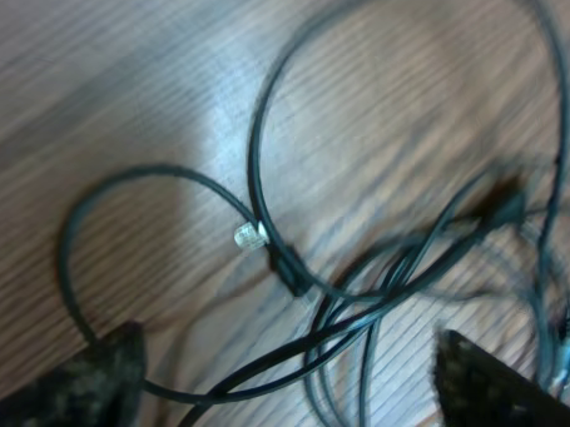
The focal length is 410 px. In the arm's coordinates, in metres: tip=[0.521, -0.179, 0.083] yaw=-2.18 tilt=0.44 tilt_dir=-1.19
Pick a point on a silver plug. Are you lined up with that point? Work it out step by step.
Silver plug: pixel (248, 237)
Where the gripper would land: (243, 262)
Gap right in the picture ≈ 0.003 m
Gap up in the picture ≈ 0.012 m
Picture right, in the arm's axes = (cos(yaw), sin(yaw)) = (cos(-2.18), sin(-2.18)) = (-0.572, -0.820)
Picture up, in the arm's axes = (-sin(yaw), cos(yaw)) = (0.820, -0.572)
Move = gap right × picture right + gap up × picture up = 0.003 × (-0.572, -0.820) + 0.012 × (0.820, -0.572) = (0.008, -0.009) m
New position = tip + move = (0.521, -0.179) + (0.008, -0.009) = (0.529, -0.188) m
Length of the move = √(0.008² + (-0.009)²) = 0.012 m
Lined up (within 0.02 m)? 0.012 < 0.02, so yes
